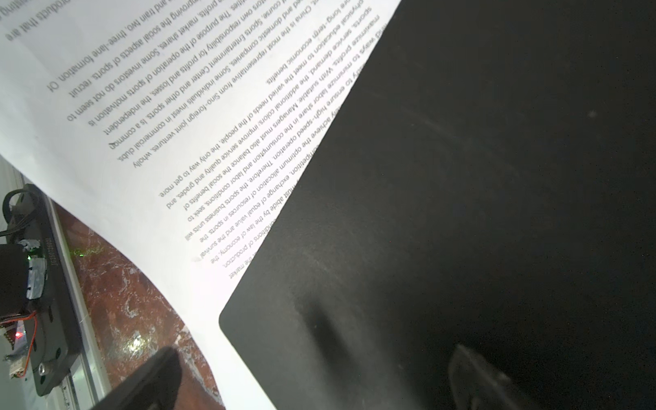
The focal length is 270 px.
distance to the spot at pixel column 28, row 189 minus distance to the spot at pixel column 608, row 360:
19.8 cm
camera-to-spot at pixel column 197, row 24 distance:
13.9 cm
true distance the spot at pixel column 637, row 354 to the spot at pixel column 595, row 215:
3.7 cm
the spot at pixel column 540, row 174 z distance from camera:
9.5 cm
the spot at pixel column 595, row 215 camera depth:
8.9 cm
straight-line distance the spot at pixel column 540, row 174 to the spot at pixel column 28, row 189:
44.2 cm
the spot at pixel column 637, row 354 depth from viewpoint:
8.2 cm
